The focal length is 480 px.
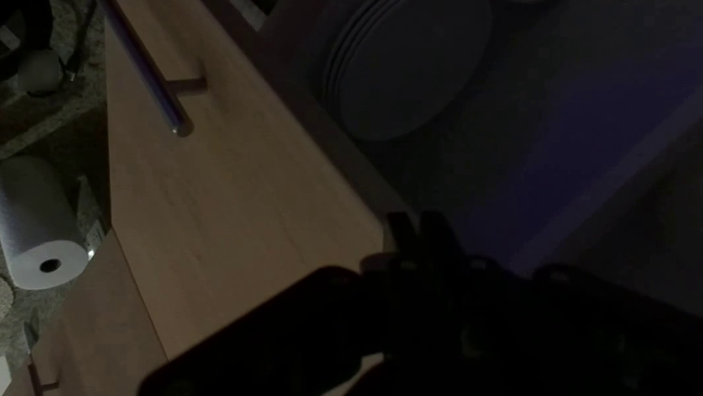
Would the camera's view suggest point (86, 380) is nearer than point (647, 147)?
No

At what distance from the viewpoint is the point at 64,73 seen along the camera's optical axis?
1007mm

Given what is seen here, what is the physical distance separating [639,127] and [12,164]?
3.964ft

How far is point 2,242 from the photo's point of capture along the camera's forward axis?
99.8 centimetres

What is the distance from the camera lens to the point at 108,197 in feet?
3.834

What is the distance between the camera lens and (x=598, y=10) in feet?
1.999

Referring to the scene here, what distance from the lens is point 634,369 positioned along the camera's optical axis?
0.108 metres

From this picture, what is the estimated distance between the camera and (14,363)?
132.1 cm

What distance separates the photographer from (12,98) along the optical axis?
98.1 centimetres

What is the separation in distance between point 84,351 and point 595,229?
60.7cm

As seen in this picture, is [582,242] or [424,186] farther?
[424,186]

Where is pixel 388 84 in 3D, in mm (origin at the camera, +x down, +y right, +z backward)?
(-132, 42, -564)

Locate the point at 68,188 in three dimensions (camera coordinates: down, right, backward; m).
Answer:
(-0.024, -0.729, -1.215)

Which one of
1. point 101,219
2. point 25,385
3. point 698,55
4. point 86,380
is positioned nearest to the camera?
point 698,55

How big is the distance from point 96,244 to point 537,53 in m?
1.032

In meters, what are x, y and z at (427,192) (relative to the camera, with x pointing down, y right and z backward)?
(-0.007, 0.105, -0.678)

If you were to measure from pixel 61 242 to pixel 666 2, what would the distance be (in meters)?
1.095

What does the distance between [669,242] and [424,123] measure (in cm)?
31.9

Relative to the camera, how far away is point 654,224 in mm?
472

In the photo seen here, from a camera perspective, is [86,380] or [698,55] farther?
[86,380]

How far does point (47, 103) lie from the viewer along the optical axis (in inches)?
40.60

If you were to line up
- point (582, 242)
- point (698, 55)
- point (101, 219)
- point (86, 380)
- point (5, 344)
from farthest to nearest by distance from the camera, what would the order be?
point (5, 344) → point (101, 219) → point (86, 380) → point (698, 55) → point (582, 242)

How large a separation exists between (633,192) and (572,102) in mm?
222
